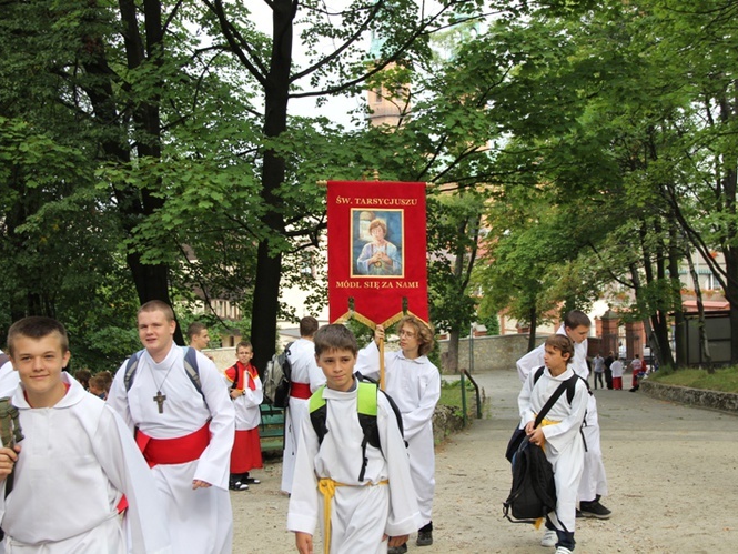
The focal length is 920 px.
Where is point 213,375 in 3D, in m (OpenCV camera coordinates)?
(-1.00, 0.64, 5.91)

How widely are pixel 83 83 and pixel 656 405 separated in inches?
747

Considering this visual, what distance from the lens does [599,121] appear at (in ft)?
62.7

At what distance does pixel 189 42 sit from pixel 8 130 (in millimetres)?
5949

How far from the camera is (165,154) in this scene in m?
14.7

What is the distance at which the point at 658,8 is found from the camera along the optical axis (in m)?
19.0

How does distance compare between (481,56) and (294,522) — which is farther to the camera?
(481,56)

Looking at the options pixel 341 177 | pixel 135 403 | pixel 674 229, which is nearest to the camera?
pixel 135 403

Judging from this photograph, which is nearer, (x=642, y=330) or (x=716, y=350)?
(x=716, y=350)

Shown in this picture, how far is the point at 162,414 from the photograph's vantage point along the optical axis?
579 cm

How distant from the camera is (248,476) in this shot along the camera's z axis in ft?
40.8

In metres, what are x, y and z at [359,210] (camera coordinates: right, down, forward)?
(-0.11, -0.73, 10.10)

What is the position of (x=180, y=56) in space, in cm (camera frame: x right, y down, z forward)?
(-348, -408, 1695)

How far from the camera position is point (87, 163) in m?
15.3

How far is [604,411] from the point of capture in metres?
25.0

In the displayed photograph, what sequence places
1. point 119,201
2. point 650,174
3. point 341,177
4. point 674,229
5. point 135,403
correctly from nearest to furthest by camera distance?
point 135,403
point 341,177
point 119,201
point 650,174
point 674,229

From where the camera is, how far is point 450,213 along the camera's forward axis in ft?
65.0

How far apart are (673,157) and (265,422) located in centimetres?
1358

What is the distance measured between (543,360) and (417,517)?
379cm

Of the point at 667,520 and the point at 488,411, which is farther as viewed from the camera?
the point at 488,411

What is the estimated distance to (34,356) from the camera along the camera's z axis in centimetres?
401

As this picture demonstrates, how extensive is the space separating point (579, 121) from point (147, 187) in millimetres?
8952

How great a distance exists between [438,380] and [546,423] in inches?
41.2
